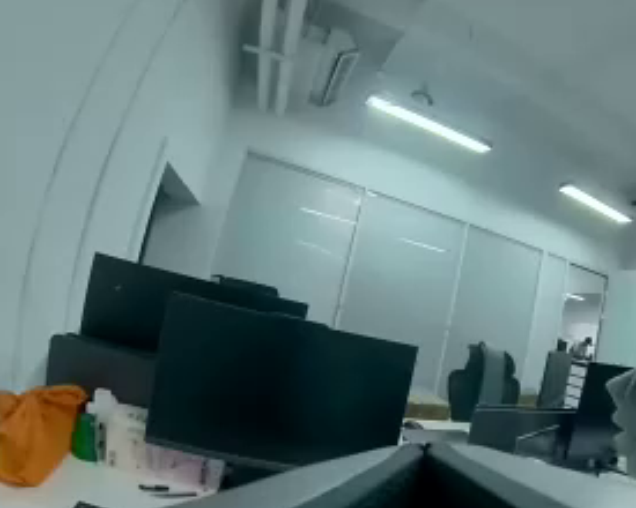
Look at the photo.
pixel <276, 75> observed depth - 9.4 ft
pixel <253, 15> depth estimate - 8.9 ft
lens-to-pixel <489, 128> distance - 11.9 ft
